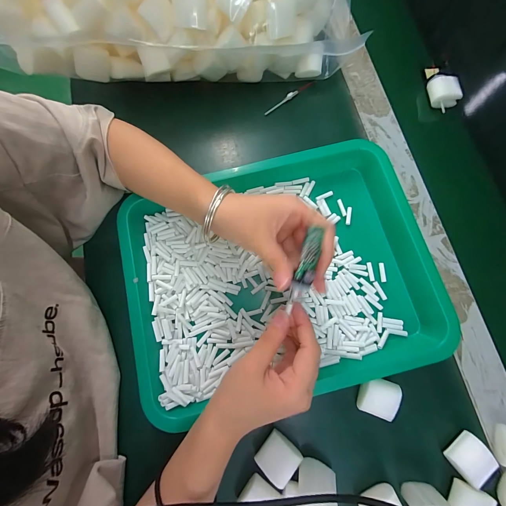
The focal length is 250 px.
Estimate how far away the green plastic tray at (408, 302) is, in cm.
28.6
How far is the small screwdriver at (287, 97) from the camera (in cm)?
36.4
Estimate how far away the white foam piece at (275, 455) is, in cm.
25.5
